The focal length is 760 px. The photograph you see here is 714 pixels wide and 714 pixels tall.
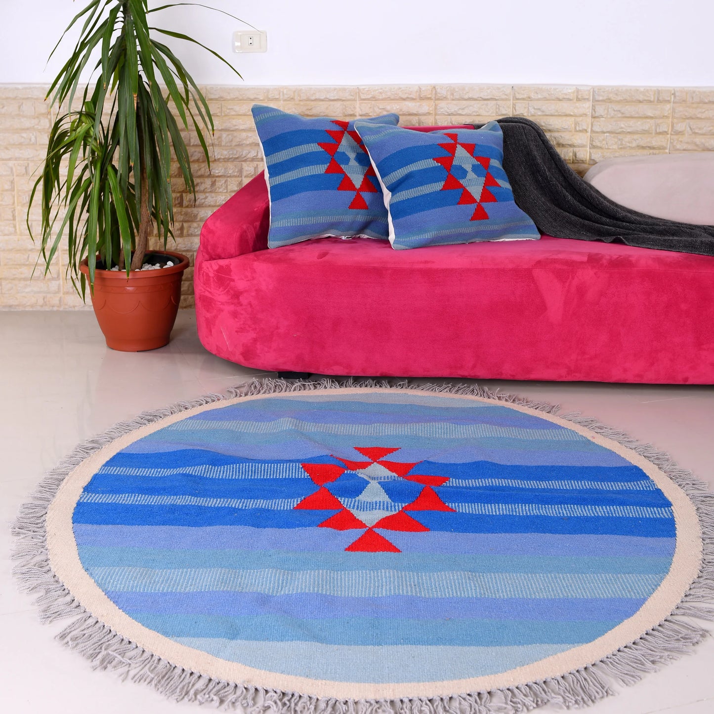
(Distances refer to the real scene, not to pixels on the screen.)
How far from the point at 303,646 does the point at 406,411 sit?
104 cm

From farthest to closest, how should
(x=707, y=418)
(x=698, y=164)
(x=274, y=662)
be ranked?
(x=698, y=164), (x=707, y=418), (x=274, y=662)

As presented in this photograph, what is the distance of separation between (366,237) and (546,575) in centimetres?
149

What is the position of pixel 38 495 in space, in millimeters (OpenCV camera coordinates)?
(-724, 316, 1734)

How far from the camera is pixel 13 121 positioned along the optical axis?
310 centimetres

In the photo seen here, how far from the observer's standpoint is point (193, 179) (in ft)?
10.1

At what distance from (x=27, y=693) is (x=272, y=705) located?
38 cm

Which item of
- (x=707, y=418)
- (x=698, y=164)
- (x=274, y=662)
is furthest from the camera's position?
(x=698, y=164)

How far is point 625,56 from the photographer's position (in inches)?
123

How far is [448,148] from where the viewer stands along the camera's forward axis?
259 centimetres

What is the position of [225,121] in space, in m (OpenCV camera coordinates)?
(-0.54, -0.97, 3.15)

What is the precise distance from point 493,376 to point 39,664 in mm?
1561

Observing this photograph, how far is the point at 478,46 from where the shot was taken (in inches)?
122

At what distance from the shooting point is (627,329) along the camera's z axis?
2.34 m

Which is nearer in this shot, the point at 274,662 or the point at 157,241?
the point at 274,662

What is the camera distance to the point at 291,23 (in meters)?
3.06

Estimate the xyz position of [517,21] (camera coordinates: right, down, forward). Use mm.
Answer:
(647, -1351, 3078)

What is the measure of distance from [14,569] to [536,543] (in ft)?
3.40

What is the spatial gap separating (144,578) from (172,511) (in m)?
0.24

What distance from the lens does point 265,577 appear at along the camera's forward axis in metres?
1.45

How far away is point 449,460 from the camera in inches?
75.5

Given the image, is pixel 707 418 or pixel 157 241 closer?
pixel 707 418
